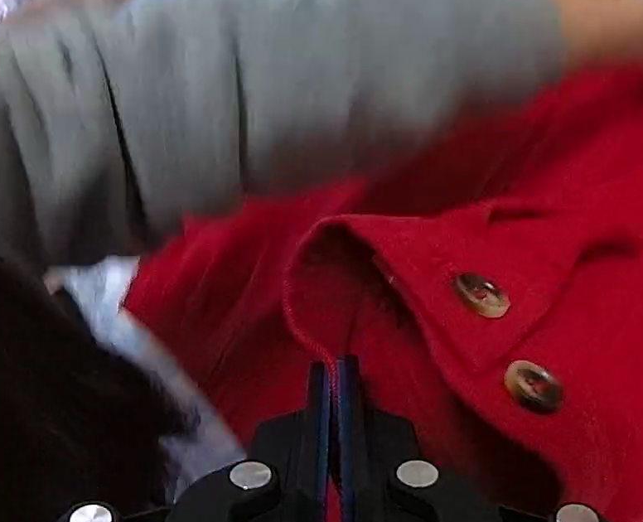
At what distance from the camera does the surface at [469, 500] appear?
69 mm.

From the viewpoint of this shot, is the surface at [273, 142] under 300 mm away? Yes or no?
Yes.

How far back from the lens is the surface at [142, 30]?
199 mm.

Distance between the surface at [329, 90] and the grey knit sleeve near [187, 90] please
61 mm.

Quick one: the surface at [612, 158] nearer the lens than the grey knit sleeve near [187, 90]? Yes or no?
No.

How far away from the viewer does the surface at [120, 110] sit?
200 mm.

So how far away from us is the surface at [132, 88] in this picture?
198 mm.

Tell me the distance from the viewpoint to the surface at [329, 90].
215 mm.

